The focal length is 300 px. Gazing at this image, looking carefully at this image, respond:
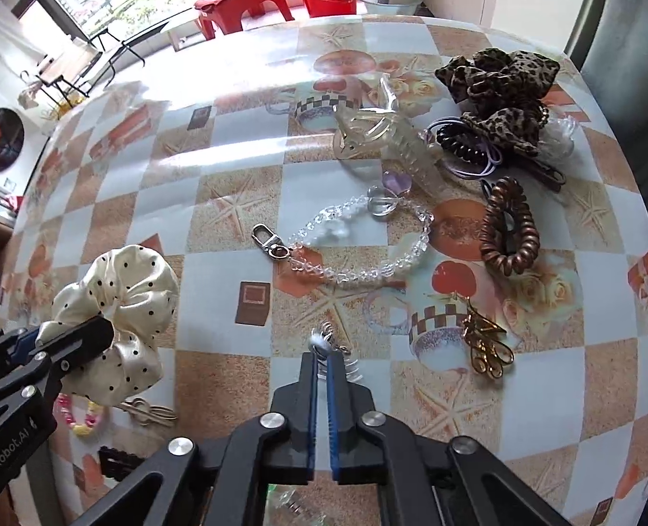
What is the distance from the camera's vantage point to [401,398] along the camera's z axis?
0.466 ft

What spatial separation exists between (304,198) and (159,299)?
0.352 feet

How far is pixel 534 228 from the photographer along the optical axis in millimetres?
145

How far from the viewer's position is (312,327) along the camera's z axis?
0.529ft

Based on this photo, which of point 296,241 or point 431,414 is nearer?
point 431,414

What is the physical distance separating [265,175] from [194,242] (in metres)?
0.068

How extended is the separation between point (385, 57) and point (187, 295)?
0.836ft

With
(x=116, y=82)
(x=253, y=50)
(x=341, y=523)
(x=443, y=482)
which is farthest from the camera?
(x=116, y=82)

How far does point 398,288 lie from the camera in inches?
6.33

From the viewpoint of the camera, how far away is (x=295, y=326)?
16.3 cm

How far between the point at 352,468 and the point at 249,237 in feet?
0.495

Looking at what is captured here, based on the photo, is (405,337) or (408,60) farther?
(408,60)

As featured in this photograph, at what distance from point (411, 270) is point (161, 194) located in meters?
0.197

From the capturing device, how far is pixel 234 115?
221 mm

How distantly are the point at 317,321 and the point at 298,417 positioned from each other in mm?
85

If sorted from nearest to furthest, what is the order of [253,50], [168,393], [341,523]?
[341,523], [168,393], [253,50]

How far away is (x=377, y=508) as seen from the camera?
0.122 meters

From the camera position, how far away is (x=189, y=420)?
0.153m

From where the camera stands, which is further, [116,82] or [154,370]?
[116,82]

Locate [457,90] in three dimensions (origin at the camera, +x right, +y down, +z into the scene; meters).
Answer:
(0.097, -0.128, 0.174)

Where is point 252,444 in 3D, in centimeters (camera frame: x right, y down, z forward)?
(-1.8, 4.6, 6.3)

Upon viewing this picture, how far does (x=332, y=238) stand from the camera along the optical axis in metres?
0.175

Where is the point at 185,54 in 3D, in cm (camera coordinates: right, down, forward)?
(-16.8, -26.6, 27.2)
